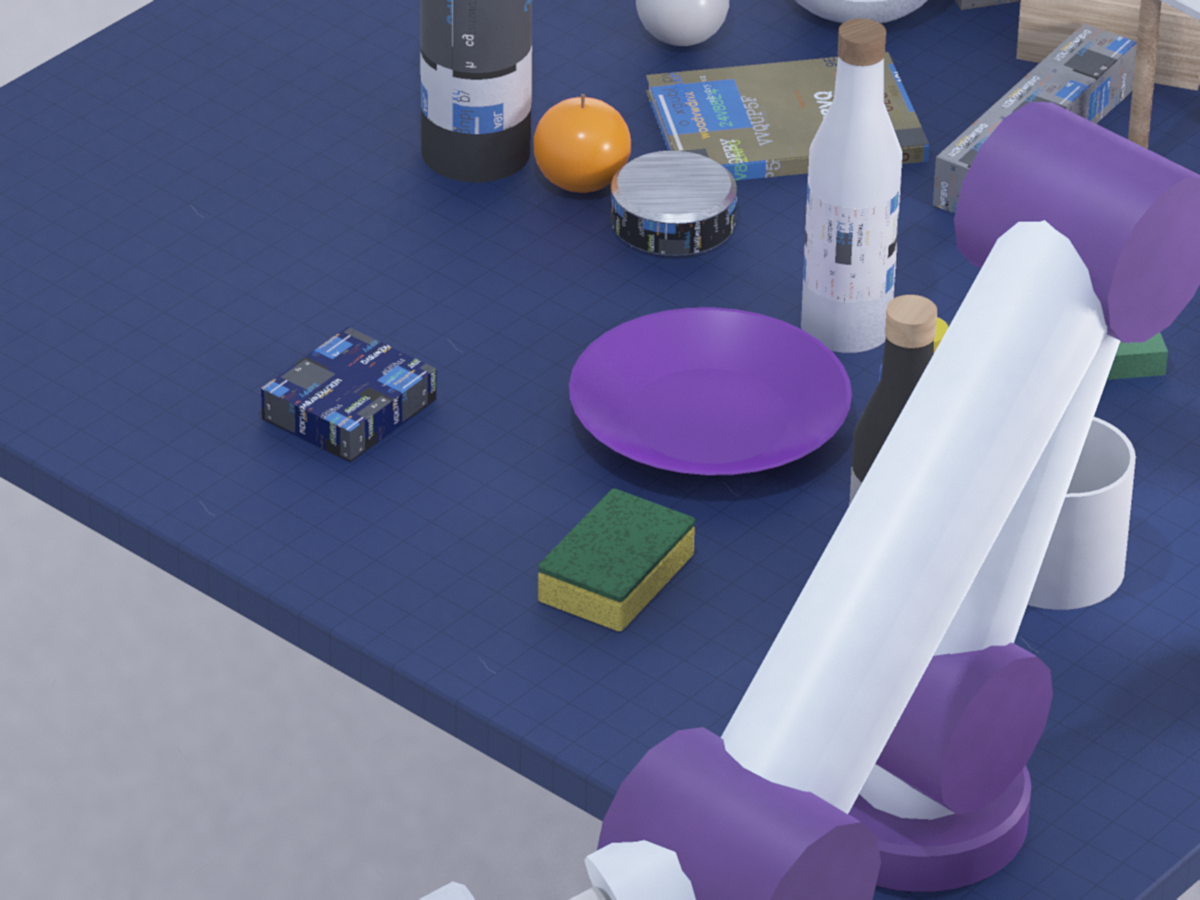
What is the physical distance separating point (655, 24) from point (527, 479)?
505mm

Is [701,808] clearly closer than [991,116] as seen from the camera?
Yes

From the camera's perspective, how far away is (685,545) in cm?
324.2

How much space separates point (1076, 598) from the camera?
3.219m

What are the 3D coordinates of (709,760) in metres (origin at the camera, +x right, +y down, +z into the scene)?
(0.057, 0.161, 2.707)

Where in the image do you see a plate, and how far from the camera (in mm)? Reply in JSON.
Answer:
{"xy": [710, 391], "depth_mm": 3392}

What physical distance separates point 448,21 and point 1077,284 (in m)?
0.782

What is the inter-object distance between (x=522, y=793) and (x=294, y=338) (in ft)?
3.116

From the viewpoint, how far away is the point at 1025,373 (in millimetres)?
2824

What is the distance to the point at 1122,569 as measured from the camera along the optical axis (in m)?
3.239

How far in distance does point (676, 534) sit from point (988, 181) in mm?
427

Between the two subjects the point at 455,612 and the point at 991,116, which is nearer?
the point at 455,612

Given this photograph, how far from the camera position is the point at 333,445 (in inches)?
131.20

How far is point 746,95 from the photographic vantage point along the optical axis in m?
3.656

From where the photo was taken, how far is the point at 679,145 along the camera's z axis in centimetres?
360.4

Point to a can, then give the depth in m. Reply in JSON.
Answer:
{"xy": [673, 203], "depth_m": 3.510}

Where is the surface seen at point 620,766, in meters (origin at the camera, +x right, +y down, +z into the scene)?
(0.012, 0.188, 3.097)

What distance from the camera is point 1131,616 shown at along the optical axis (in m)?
3.219

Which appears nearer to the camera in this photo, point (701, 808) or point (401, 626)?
point (701, 808)
